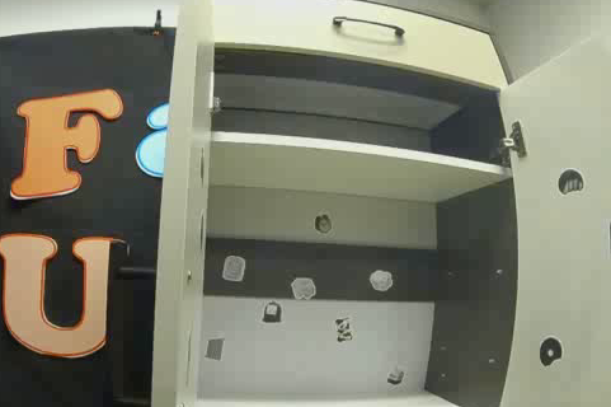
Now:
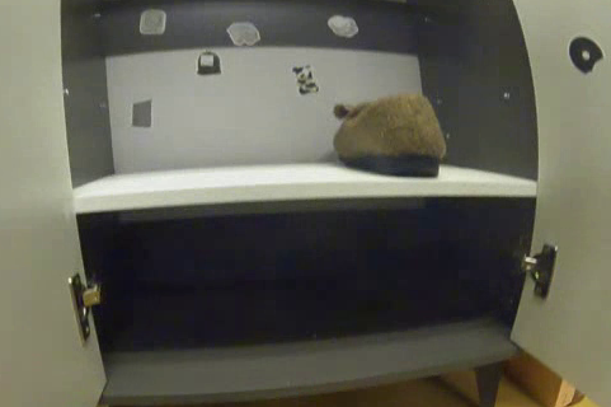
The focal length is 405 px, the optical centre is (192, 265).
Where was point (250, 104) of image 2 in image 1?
[299, 348]
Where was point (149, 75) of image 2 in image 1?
[224, 317]
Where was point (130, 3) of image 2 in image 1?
[218, 245]
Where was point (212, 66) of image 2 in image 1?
[275, 315]
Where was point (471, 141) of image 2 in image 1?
[457, 386]
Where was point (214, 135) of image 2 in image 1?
[267, 368]
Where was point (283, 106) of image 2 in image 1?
[323, 350]
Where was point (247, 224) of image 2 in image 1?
out of view
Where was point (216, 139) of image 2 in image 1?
[268, 371]
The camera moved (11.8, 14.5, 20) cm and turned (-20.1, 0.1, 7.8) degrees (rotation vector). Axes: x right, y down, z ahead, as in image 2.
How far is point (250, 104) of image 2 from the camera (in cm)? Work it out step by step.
In image 1: (299, 348)
Lens distortion: too large to triangulate
Depth by eye ~ 53.4 cm
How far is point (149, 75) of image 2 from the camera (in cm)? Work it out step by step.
In image 1: (224, 317)
Lens distortion: too large to triangulate
Depth by eye ~ 51.7 cm
